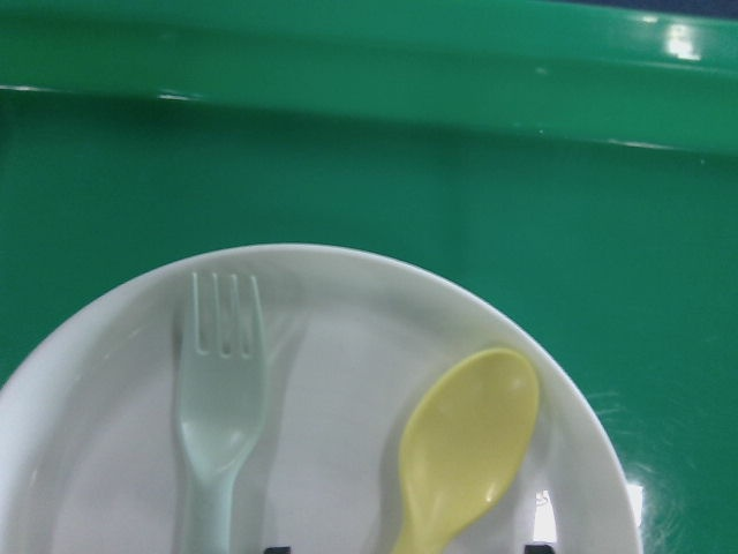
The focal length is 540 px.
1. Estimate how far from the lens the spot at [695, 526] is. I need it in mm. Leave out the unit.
161
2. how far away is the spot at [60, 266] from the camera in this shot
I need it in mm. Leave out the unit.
159
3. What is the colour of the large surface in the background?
Green
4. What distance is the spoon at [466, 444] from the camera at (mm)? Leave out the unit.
148
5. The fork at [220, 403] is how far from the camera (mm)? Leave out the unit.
153
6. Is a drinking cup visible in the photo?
No
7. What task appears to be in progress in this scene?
Handling utensils on a plate
